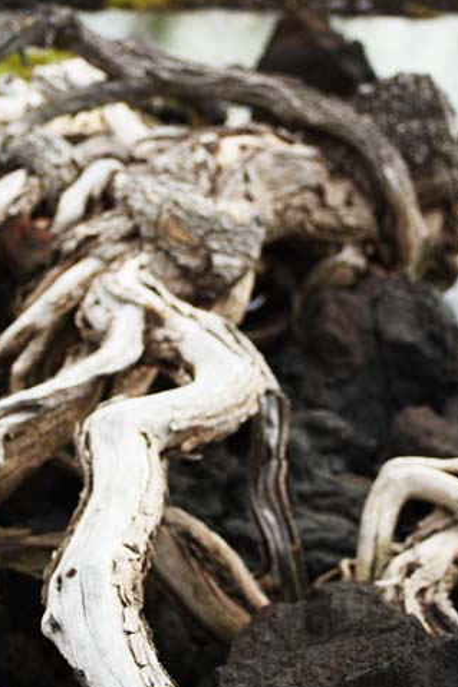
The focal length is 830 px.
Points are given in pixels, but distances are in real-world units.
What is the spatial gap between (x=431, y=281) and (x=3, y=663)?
444 centimetres

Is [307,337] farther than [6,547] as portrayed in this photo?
Yes

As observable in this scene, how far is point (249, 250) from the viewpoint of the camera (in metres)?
3.37

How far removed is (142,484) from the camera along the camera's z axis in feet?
6.16

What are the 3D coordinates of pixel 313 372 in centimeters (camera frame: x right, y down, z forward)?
(41, 14, 401)

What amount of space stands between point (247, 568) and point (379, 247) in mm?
2902

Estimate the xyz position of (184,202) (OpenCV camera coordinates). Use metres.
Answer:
(-0.19, -0.58, 3.43)

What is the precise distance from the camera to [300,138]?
5.10 m

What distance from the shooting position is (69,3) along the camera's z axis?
26361 millimetres

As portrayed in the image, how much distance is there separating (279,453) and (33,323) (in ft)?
3.35

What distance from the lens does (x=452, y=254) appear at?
5734 millimetres

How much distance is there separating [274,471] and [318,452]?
89 cm

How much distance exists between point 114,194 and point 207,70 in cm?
143

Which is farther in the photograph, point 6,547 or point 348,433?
point 348,433

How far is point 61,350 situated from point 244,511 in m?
0.89

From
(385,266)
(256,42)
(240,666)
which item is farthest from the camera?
(256,42)

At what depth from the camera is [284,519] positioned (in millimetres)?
2481

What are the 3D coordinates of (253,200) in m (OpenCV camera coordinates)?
(0.12, -0.73, 4.21)

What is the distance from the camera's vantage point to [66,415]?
2350 mm

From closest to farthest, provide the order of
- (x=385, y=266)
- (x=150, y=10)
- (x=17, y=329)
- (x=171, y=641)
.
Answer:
(x=171, y=641) < (x=17, y=329) < (x=385, y=266) < (x=150, y=10)

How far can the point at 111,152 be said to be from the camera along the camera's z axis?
441cm

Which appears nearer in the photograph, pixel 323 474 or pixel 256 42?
pixel 323 474

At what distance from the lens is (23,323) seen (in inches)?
113
